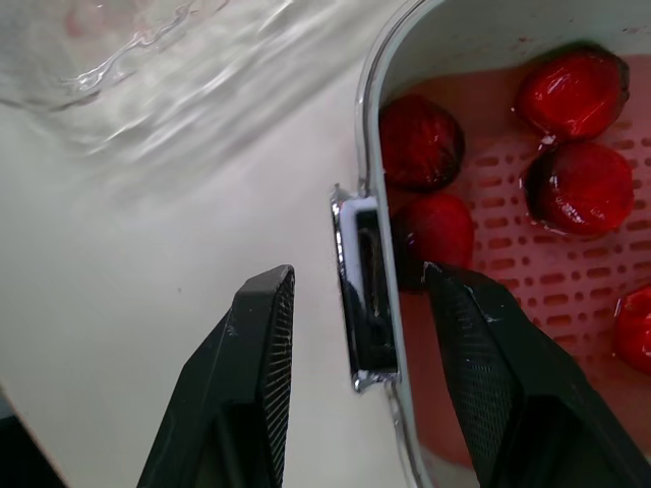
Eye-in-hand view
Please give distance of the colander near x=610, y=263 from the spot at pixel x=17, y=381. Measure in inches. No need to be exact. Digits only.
9
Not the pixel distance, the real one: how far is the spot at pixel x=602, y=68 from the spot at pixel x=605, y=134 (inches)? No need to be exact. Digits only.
1
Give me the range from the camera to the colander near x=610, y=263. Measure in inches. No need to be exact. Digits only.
6
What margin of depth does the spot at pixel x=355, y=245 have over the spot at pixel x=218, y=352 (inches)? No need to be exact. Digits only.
1
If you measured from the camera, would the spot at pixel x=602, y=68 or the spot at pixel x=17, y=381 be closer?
spot at pixel x=602, y=68
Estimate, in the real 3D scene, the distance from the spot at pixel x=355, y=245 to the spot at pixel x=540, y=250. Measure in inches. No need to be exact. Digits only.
4
